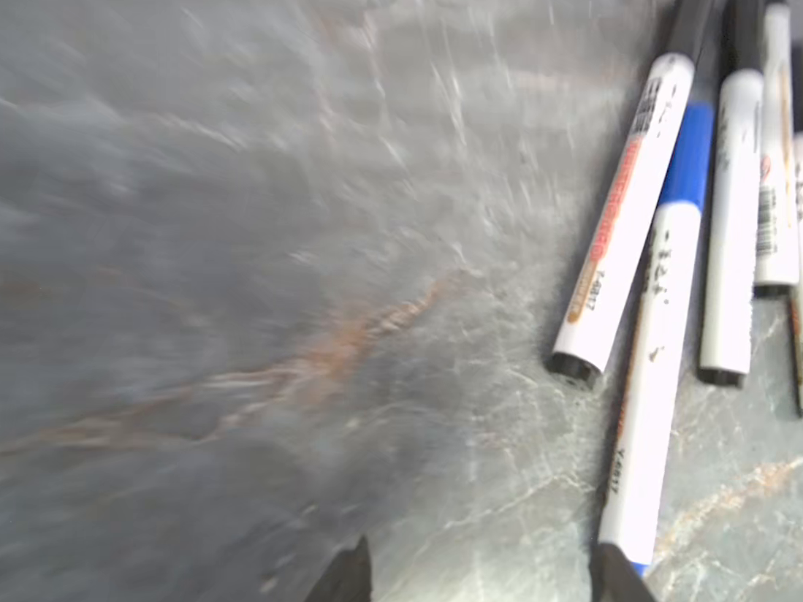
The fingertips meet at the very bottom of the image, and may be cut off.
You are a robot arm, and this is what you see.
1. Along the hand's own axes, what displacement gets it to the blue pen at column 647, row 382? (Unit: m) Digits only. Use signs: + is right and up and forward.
[+0.054, +0.002, +0.057]
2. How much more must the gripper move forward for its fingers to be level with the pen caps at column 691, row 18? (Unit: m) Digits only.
0.126
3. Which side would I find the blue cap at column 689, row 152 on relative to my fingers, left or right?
right
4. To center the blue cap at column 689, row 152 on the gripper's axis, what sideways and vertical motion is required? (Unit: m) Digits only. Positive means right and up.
[+0.073, +0.055]
